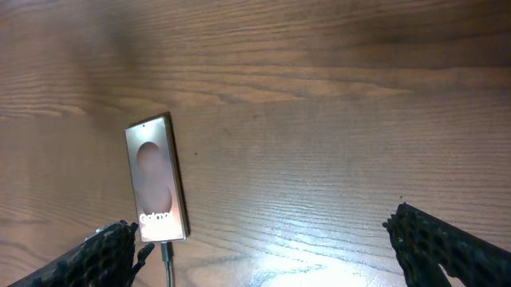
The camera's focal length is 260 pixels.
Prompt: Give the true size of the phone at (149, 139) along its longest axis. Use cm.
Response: 16.3

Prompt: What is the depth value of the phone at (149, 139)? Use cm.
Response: 34.8

